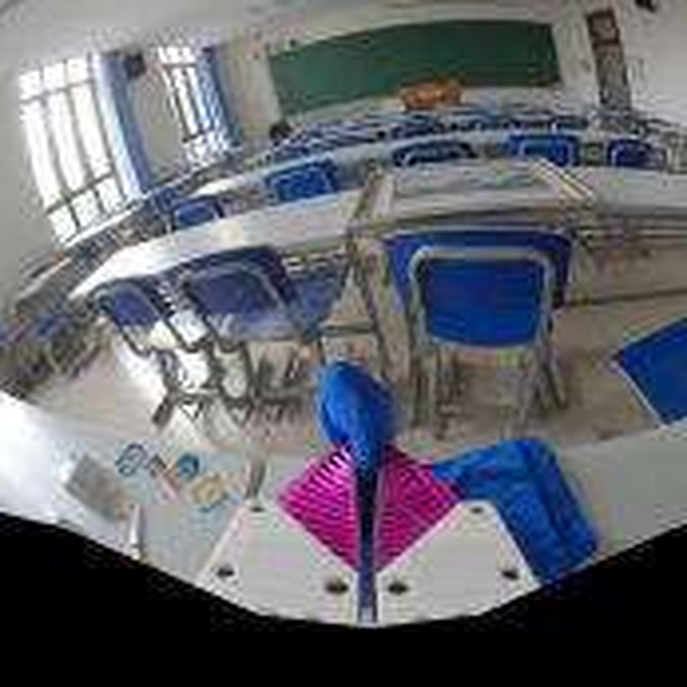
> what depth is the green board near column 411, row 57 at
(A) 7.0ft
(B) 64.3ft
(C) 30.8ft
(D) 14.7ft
(D) 14.7ft
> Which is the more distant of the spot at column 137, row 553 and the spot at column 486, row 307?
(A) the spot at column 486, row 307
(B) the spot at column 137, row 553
(A) the spot at column 486, row 307
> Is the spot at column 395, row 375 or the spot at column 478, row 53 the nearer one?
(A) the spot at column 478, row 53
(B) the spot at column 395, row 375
(B) the spot at column 395, row 375
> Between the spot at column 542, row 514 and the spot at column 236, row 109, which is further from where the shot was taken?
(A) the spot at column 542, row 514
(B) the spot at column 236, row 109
(B) the spot at column 236, row 109
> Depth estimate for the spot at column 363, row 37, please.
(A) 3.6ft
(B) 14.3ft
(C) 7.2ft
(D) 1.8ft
(B) 14.3ft
